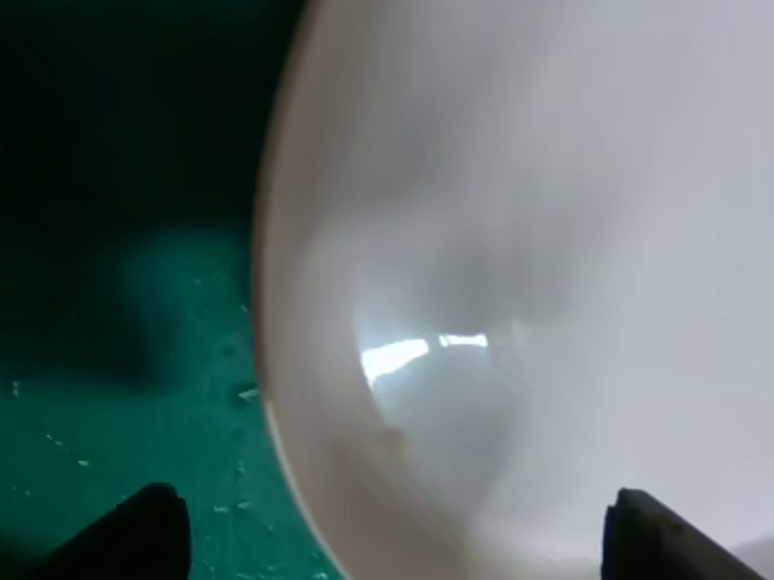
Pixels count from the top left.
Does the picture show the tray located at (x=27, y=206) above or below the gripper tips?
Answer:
Above.
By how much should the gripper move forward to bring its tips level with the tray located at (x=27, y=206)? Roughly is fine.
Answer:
0.02 m.
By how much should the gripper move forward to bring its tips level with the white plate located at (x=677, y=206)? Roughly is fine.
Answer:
0.04 m.
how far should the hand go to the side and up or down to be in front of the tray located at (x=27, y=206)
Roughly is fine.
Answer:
Left: 0.05 m, then up: 0.04 m.
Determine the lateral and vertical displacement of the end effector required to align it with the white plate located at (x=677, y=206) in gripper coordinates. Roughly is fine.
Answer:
Right: 0.05 m, then up: 0.03 m.
